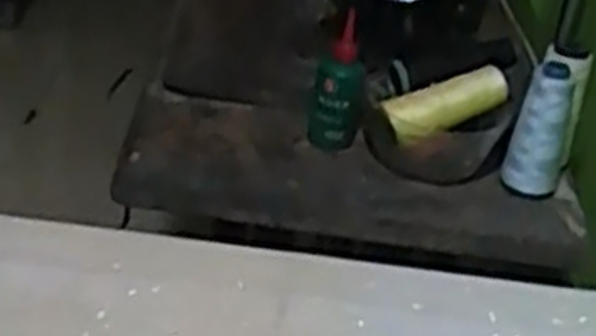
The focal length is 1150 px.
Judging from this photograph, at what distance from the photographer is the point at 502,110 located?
94.0 cm

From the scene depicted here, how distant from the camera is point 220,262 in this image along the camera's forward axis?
0.802 meters

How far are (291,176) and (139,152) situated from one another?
0.128 metres

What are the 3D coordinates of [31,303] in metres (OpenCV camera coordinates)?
(-0.173, 0.087, 0.741)

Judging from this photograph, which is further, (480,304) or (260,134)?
(260,134)

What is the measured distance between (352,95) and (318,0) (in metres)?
0.215

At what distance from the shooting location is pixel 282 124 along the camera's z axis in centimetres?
98.4

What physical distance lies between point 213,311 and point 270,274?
5.8 cm

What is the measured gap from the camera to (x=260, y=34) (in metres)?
1.106

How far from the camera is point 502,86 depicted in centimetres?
94.3

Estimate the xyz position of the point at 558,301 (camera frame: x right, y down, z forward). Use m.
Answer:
(0.181, 0.093, 0.805)

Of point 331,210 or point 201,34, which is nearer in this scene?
point 331,210

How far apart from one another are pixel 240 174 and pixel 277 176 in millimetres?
32

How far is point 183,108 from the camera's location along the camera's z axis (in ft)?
3.302

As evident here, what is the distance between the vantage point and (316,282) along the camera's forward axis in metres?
0.793

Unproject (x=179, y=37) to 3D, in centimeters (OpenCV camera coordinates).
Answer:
(-11.0, -12.1, 106.3)

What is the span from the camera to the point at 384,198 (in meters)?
0.930

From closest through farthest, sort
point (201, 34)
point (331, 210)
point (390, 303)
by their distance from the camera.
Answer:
1. point (390, 303)
2. point (331, 210)
3. point (201, 34)

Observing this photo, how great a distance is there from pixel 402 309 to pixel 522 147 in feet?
0.725

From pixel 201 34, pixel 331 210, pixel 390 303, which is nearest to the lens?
pixel 390 303

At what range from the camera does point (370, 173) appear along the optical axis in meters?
0.951

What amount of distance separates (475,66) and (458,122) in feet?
0.160

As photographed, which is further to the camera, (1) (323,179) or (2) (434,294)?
(1) (323,179)
